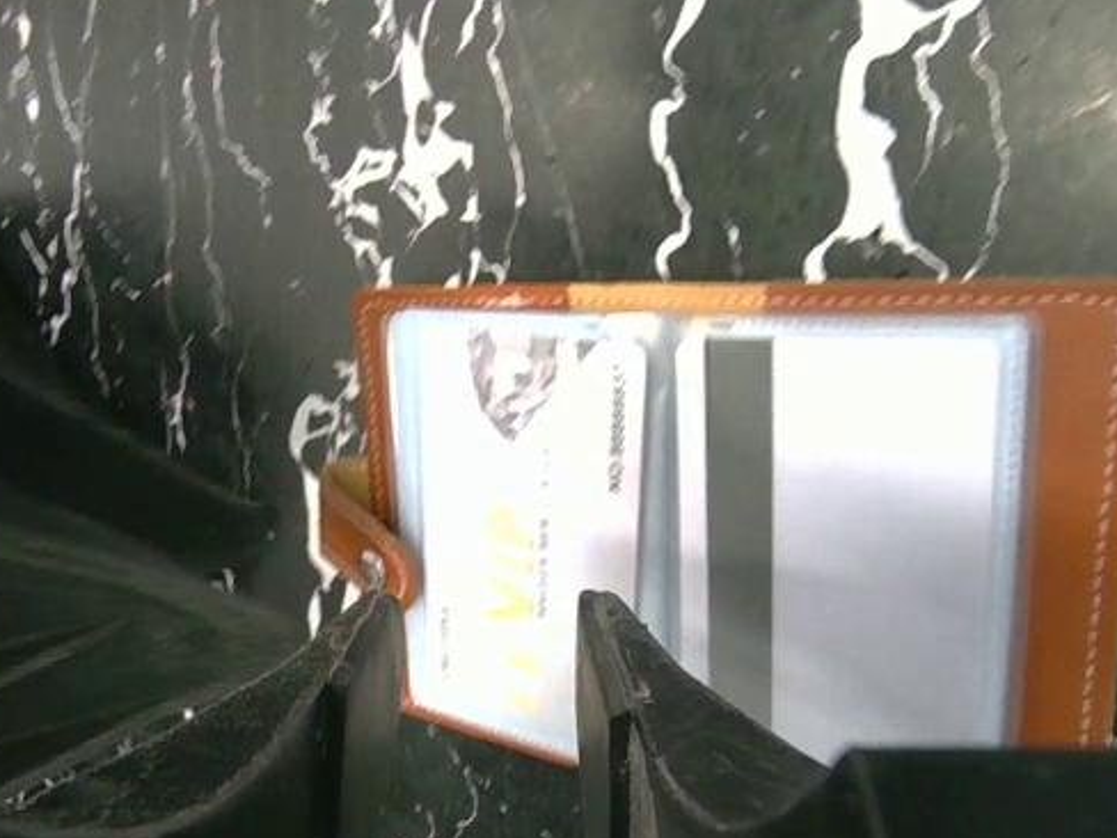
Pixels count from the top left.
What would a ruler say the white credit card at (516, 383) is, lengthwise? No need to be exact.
~0.09 metres.
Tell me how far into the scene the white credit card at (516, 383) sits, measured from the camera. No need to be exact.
~0.20 metres.
